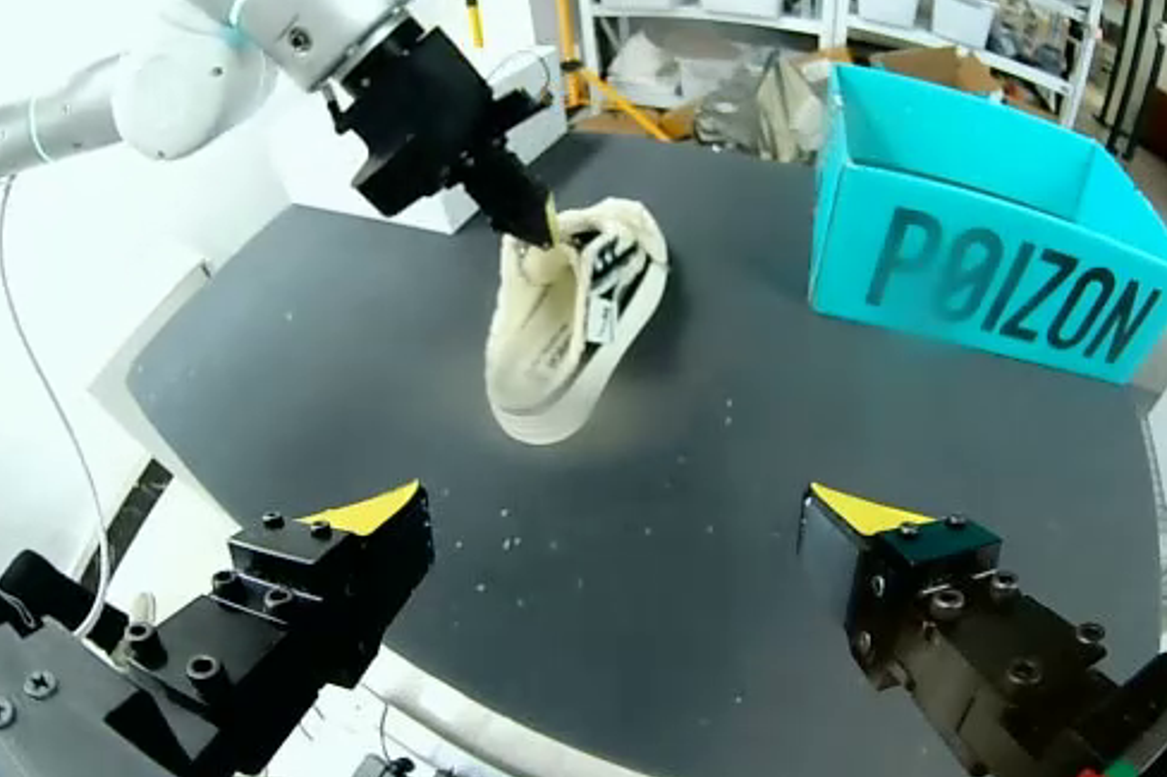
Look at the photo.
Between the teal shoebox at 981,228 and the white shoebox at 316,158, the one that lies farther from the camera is the white shoebox.
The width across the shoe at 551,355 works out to 120 millimeters.
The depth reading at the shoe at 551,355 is 390 millimeters.
